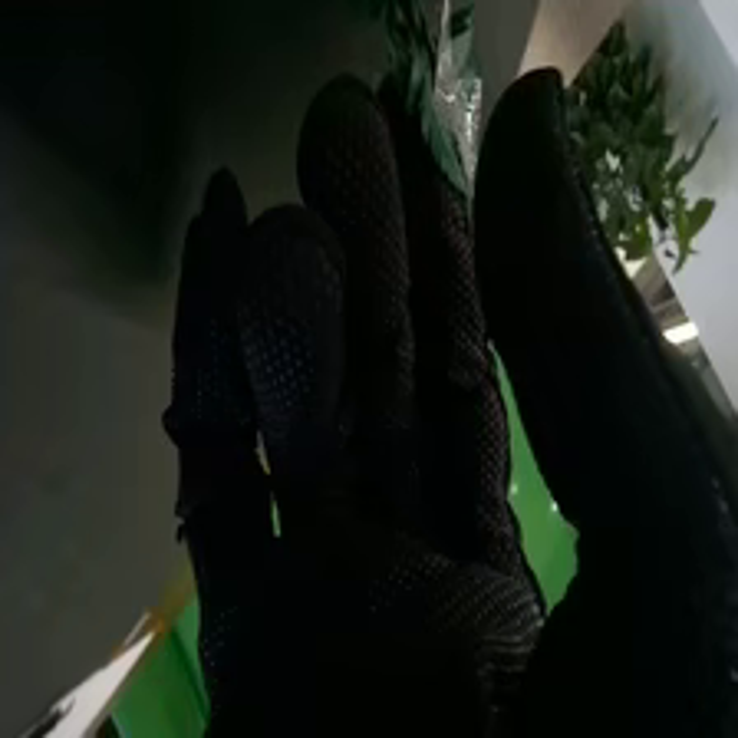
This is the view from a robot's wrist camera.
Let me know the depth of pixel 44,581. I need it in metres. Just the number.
0.183

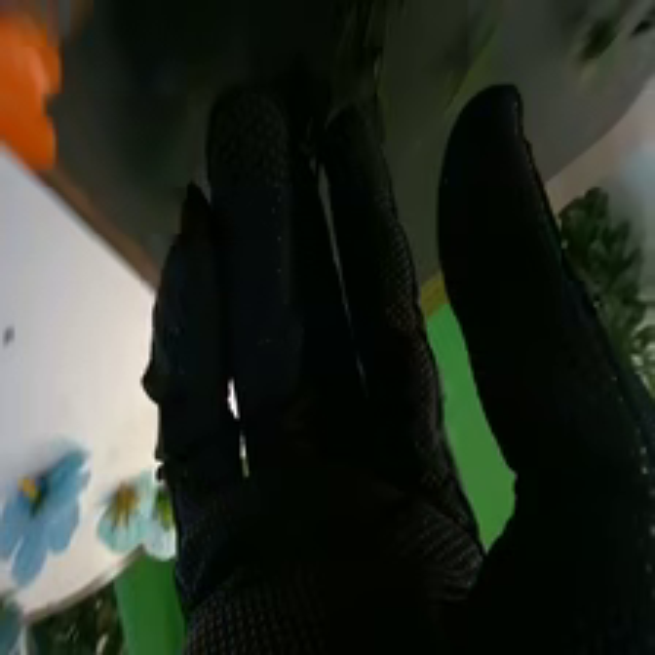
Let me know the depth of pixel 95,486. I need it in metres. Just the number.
0.248

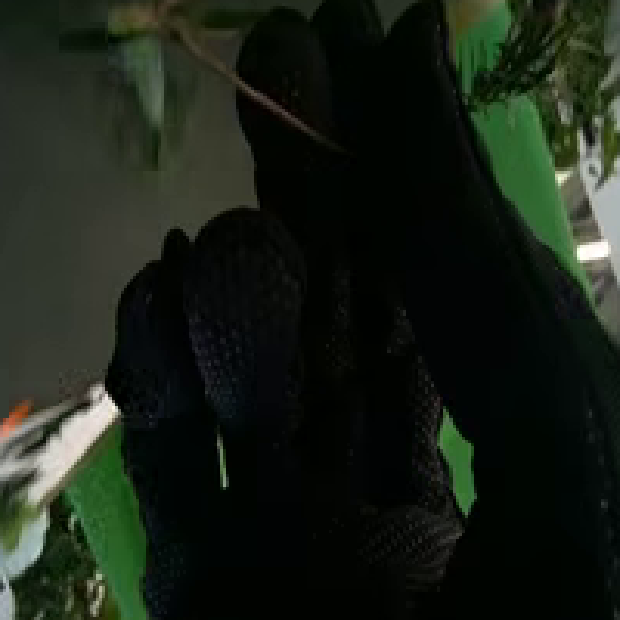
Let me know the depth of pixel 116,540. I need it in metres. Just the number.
1.365

